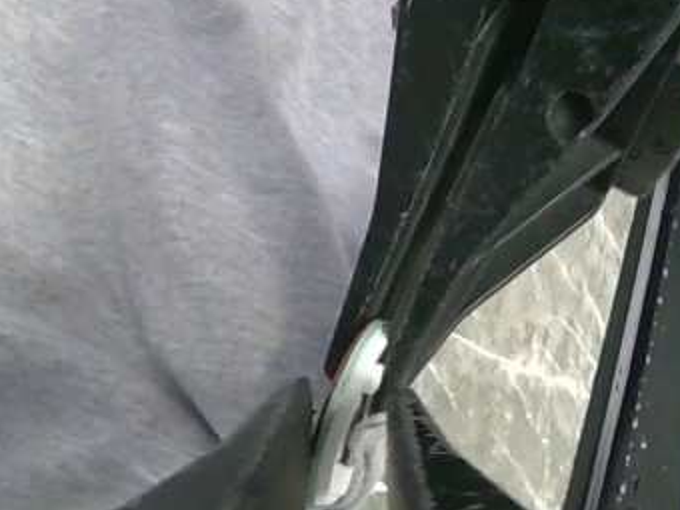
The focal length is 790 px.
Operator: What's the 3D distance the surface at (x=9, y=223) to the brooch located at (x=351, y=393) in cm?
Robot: 15.4
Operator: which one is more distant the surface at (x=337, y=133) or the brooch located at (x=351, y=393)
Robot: surface at (x=337, y=133)
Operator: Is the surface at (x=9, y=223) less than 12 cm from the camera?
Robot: no
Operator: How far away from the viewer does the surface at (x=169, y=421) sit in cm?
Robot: 25.7
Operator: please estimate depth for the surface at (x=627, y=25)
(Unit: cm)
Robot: 12.1
